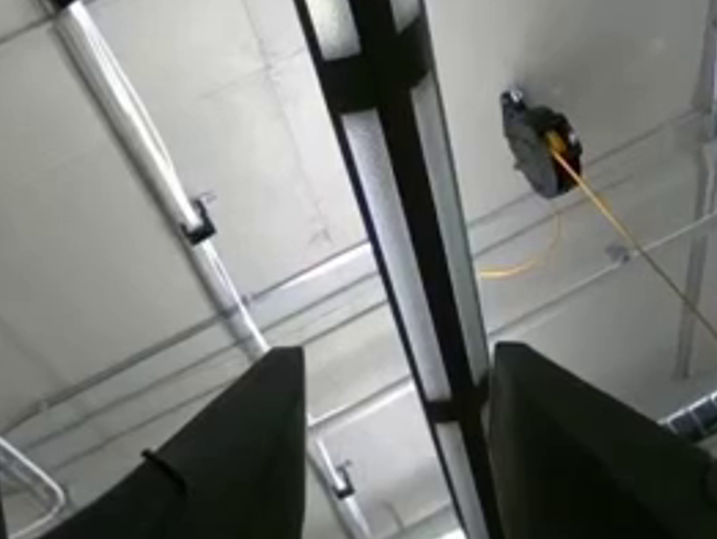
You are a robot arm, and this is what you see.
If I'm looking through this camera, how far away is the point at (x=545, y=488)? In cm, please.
8.7 cm
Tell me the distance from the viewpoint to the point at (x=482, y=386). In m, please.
2.343 m
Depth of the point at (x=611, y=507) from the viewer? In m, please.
0.073 m
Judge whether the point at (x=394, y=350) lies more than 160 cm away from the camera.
yes
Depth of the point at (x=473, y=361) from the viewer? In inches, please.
88.7 in
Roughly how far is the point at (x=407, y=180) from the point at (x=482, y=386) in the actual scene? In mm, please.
850 mm
